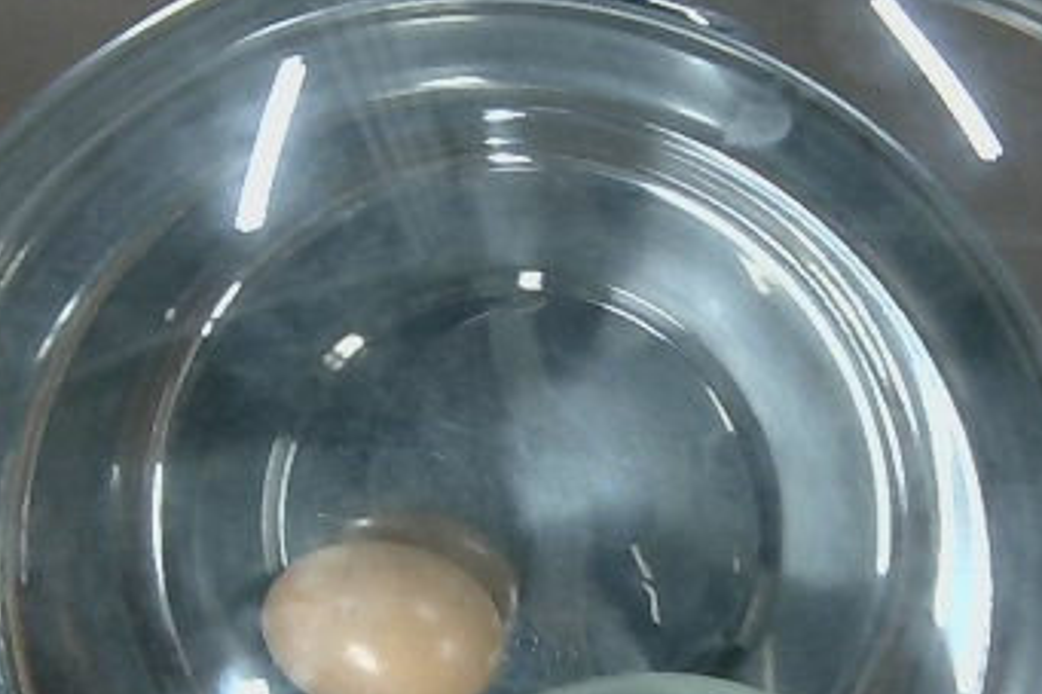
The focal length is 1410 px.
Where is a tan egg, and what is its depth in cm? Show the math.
Location: (377, 628)
Endpoints: (264, 629), (502, 629)
Size in pixels = 502 - 264 = 238 px
True size ≈ 4.9 cm
Distance from the camera = focal length * true size / size in pixels = 1410 * 4.9 / 238 = 29.0 cm
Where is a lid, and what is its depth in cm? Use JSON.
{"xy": [753, 285], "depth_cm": 27.6}
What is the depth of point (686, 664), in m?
0.30
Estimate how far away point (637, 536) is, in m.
0.30
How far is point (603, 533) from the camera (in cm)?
29.9
